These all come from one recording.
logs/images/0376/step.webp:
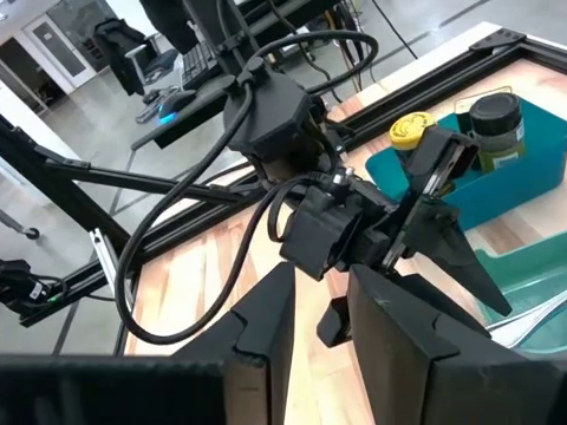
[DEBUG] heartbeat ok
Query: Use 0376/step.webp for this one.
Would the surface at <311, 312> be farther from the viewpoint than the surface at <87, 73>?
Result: no
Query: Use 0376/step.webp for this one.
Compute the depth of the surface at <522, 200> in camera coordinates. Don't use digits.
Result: sixteen inches
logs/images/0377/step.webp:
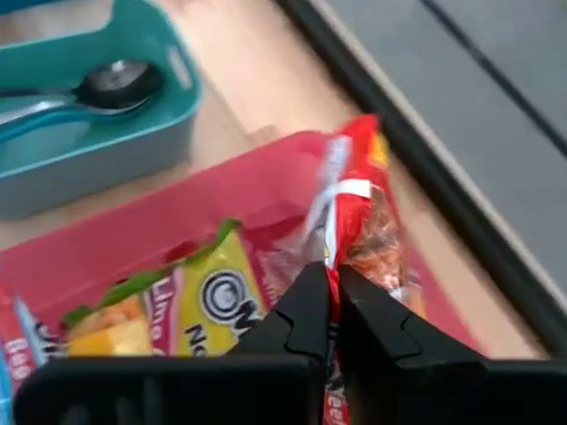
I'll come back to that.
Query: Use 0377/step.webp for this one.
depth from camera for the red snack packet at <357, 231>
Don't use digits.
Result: four inches
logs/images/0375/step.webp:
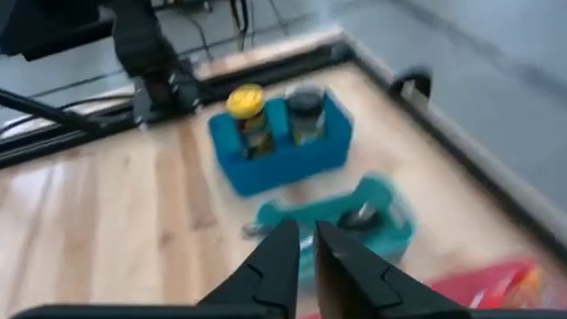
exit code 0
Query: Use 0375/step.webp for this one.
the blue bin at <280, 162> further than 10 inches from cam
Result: yes
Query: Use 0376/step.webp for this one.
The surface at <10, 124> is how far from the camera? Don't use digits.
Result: twenty-one inches
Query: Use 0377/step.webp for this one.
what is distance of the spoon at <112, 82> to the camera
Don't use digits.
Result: ten inches
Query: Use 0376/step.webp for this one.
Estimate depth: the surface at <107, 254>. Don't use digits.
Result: twenty-five inches
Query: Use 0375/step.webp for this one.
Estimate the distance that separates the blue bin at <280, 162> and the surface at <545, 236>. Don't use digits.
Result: twelve inches
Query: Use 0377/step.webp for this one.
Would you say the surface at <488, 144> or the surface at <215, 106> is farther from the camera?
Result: the surface at <488, 144>
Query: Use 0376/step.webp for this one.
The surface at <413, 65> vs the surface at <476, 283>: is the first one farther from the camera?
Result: yes
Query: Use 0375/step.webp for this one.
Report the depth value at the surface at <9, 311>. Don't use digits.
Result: sixteen inches
